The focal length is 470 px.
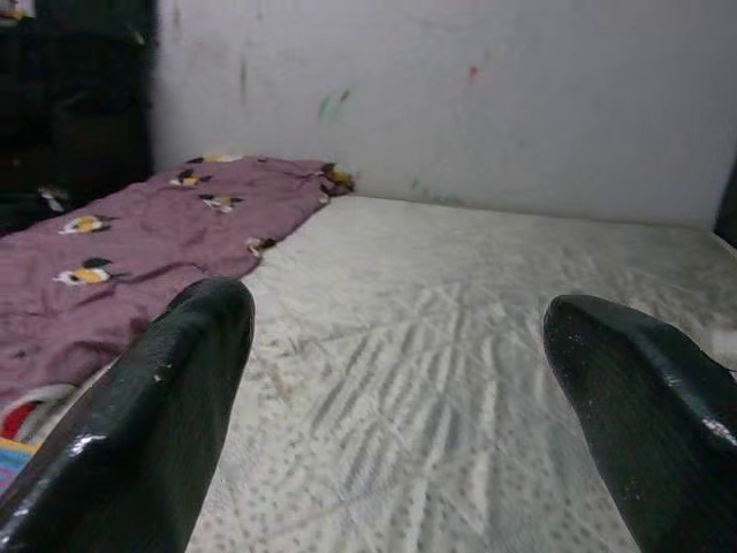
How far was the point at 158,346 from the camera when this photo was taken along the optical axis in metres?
0.069

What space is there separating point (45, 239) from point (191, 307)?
1.238 meters

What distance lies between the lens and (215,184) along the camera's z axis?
4.666 feet

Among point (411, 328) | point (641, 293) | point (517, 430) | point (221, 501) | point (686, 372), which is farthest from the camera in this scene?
point (641, 293)

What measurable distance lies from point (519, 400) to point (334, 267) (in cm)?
50.3

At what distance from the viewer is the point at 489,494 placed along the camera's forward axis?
486 mm

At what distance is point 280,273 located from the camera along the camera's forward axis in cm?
96.5

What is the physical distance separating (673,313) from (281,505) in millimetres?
771

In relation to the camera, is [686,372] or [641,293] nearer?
[686,372]

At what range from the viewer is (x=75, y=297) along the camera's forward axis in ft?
2.675

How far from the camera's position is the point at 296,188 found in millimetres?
1438

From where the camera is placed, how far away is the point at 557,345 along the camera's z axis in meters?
0.098

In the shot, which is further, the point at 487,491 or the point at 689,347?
the point at 487,491

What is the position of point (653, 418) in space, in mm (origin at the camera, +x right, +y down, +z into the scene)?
(40, 20, 67)

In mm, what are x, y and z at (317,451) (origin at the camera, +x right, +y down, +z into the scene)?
(-64, 199, 533)

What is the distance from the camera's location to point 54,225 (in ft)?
3.803

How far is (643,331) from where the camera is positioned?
0.245 feet

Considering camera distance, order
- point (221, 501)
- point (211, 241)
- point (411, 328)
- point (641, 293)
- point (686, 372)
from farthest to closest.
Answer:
point (211, 241)
point (641, 293)
point (411, 328)
point (221, 501)
point (686, 372)

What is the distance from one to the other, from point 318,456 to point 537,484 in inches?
9.44

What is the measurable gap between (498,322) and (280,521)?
500 mm

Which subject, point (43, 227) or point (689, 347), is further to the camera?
point (43, 227)

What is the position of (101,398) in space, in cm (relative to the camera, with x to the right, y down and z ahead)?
(-3.5, 1.6, 6.1)

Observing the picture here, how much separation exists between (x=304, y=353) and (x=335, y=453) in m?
0.209
